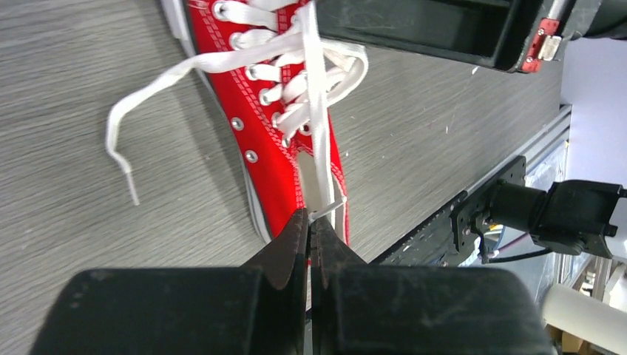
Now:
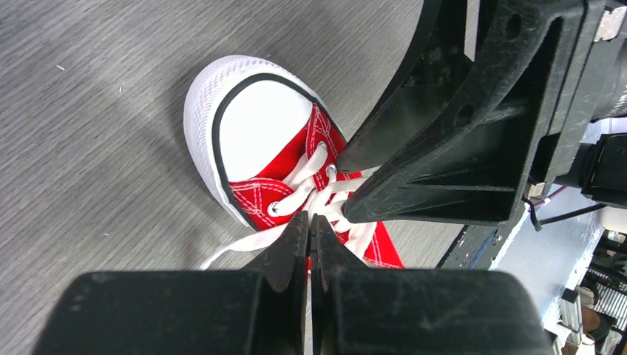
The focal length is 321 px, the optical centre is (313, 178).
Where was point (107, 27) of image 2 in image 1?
out of view
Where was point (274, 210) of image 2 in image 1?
[220, 10]
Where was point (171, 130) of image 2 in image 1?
out of view
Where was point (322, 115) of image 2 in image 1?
out of view
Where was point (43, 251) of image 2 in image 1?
out of view
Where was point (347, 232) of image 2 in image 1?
[290, 97]
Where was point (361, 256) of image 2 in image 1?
[298, 124]
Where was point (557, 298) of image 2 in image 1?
out of view
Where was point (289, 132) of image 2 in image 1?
out of view
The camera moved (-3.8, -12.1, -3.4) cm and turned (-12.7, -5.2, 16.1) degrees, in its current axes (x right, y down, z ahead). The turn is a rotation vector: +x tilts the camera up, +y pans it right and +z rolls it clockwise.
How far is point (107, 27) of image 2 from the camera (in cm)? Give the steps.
Same point in image 1: out of view, so can't triangulate
Estimated depth ~ 15.3 cm
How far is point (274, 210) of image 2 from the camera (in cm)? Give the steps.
Same point in image 1: (220, 10)
Lens distortion: small
Corrected for the turn = (220, 10) rotated by (12.7, 5.2, -16.1) degrees = (182, -51)
Disparity in y = -51 - 210 = -261 px
Pixels from centre = -51 - 178 = -229 px
Depth = (focal length * move down - pixels from centre * move ahead) / disparity = (321 * (-12.1) - (-229) * (-3.4)) / (-261) = (-3884.1 - 778.6) / (-261) = -4662.7 / (-261) = 17.9 cm
